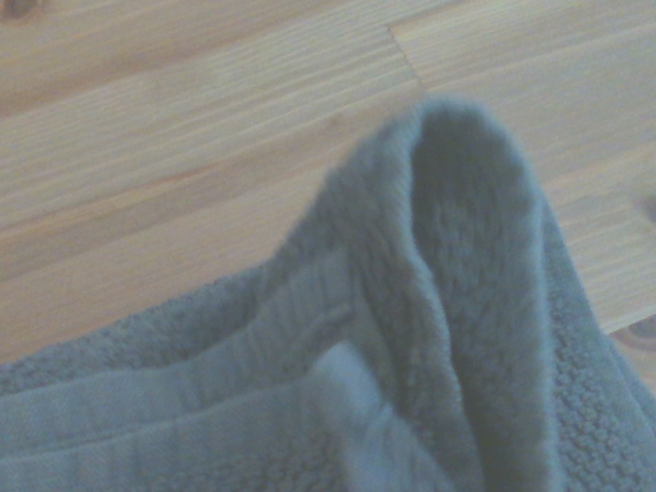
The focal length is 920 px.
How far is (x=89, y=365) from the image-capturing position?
27.6cm

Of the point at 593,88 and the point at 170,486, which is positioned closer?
the point at 170,486

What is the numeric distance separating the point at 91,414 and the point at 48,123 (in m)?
0.12

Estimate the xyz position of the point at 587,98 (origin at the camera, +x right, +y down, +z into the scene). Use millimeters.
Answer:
(97, -55, 353)

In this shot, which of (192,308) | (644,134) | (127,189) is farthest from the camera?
(644,134)

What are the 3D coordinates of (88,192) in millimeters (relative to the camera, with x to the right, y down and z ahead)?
(-82, -18, 314)

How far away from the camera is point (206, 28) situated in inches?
13.76

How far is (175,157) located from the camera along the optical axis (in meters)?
0.32

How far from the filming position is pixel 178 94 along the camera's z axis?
1.101 feet

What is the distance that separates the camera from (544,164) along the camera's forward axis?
338 millimetres

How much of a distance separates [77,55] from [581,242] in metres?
0.19

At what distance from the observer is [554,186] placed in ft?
1.10

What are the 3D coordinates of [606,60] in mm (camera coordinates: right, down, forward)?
(106, -71, 361)

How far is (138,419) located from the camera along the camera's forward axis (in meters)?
0.26

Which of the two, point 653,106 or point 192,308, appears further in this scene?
point 653,106

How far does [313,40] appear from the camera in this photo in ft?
1.16

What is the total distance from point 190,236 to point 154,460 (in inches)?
3.45

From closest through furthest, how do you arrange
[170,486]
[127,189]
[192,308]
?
1. [170,486]
2. [192,308]
3. [127,189]

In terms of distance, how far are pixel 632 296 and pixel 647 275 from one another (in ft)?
0.03

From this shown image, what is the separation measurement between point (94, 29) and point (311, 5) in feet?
0.27

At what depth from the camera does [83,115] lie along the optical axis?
12.88 inches

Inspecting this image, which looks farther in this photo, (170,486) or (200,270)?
(200,270)

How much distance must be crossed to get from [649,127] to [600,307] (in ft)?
0.26
